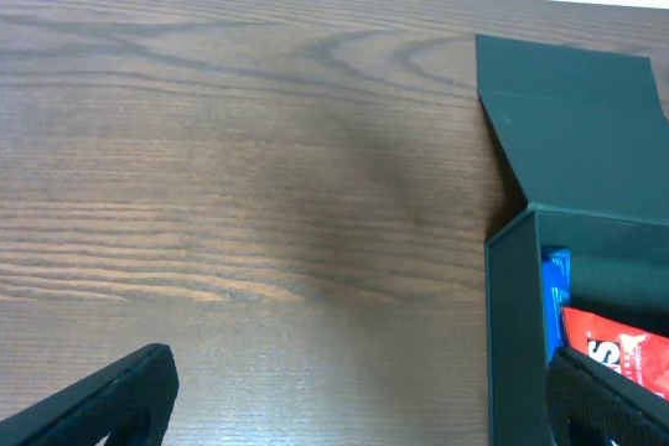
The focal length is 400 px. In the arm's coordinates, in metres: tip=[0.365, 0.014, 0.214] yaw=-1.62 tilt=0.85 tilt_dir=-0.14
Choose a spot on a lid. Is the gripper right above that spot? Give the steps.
Lid: pixel (606, 161)
Spot straight below the gripper: (326, 381)
Error right in the image ~ 0.217 m
Error up in the image ~ 0.167 m
Image right, in the arm's axes = (cos(yaw), sin(yaw)) = (cos(-1.62), sin(-1.62)) = (-0.049, -0.999)
Image up, in the arm's axes = (-sin(yaw), cos(yaw)) = (0.999, -0.049)
Move = error right * image right + error up * image up = 0.217 * (-0.049, -0.999) + 0.167 * (0.999, -0.049) = (0.156, -0.225) m
Target = tip + move = (0.365, 0.014) + (0.156, -0.225) = (0.521, -0.211) m
Distance to move = sqrt(0.156**2 + (-0.225)**2) = 0.274 m
Lined up (within 0.02 m)? 0.274 >= 0.02, so no
